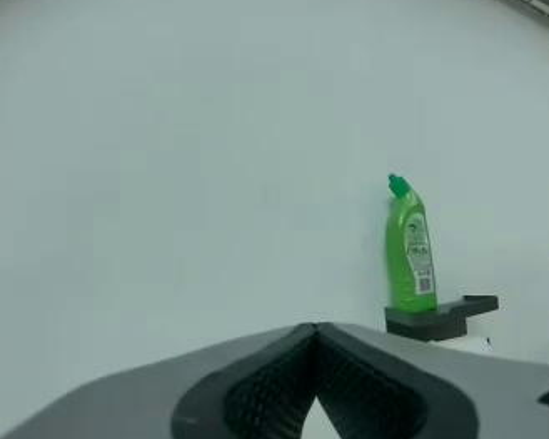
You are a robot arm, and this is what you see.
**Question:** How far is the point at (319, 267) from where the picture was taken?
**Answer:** 41 centimeters

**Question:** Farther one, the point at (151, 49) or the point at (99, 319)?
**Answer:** the point at (151, 49)

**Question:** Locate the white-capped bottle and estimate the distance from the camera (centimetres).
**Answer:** not visible

